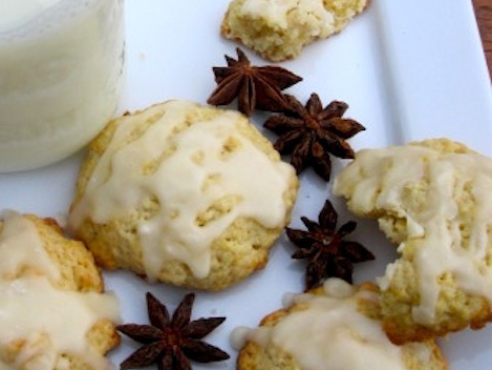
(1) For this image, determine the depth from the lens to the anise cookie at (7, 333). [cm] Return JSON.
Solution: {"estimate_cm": 35.7}
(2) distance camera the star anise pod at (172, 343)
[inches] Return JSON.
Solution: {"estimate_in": 14.5}
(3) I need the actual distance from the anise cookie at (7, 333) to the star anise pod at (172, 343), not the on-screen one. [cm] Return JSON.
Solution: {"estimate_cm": 4.3}
